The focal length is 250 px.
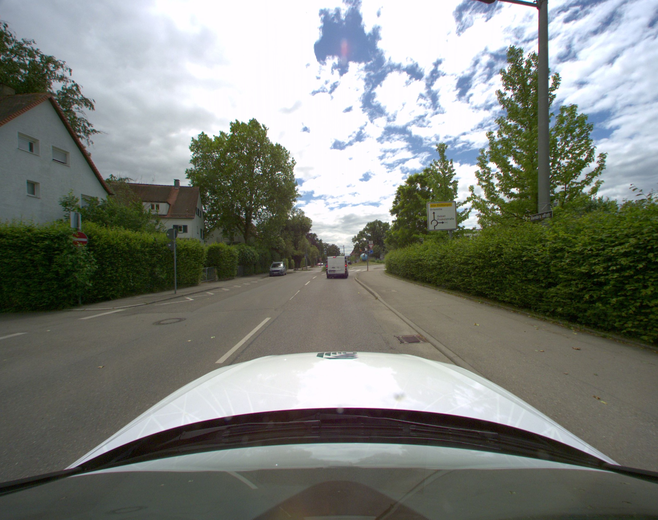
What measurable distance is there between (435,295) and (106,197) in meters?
21.4

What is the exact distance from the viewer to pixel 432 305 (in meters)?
7.73

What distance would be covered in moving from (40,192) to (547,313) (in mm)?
24345

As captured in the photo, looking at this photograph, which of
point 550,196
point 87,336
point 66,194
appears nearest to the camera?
point 87,336

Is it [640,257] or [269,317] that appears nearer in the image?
[640,257]

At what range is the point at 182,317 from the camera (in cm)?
750

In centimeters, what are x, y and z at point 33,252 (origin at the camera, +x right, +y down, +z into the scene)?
(-1035, -21, 850)

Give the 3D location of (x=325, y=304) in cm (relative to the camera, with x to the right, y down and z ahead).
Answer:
(-28, 160, 876)

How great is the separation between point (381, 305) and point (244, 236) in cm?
4499

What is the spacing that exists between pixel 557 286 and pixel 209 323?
27.1 feet

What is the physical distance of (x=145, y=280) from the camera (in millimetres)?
12716

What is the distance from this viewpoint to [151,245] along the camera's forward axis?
13.1 m

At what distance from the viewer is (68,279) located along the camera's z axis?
348 inches

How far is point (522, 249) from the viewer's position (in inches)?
251

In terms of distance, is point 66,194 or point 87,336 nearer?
point 87,336

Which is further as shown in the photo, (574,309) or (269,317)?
(269,317)

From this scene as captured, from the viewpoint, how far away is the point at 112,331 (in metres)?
6.01

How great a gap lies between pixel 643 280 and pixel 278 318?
702cm

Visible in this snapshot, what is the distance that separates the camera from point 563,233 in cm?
551

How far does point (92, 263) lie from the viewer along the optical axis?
9709 mm

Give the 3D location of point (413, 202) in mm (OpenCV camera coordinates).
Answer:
(6521, -4503, 20184)

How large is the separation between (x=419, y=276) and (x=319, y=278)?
32.9ft

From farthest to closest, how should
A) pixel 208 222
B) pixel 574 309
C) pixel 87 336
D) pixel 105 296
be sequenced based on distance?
pixel 208 222 > pixel 105 296 > pixel 87 336 > pixel 574 309
